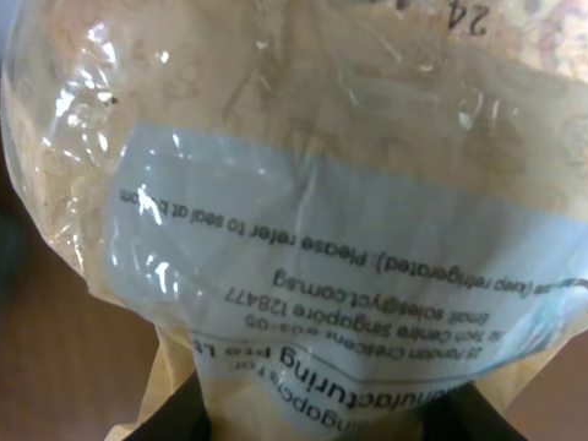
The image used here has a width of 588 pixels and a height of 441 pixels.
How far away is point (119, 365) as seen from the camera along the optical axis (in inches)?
14.82

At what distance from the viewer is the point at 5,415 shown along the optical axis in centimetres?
40.6

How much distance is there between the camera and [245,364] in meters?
0.07

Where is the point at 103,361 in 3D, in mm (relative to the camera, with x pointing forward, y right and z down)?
(384, -176, 132)

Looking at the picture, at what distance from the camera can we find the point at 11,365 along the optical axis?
0.42m

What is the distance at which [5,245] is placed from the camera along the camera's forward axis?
0.47 m

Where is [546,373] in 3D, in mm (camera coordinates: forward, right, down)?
(249, 167, 101)

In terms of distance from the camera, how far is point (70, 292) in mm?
428

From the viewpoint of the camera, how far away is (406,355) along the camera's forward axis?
66 mm

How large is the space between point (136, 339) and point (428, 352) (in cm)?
36.5

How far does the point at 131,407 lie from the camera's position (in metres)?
0.36

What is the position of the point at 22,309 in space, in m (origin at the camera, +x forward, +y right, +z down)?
(0.444, -0.287, 0.094)

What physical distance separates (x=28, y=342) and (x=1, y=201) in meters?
0.19

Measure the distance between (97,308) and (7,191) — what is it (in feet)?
0.73

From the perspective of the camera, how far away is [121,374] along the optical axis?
0.37 metres
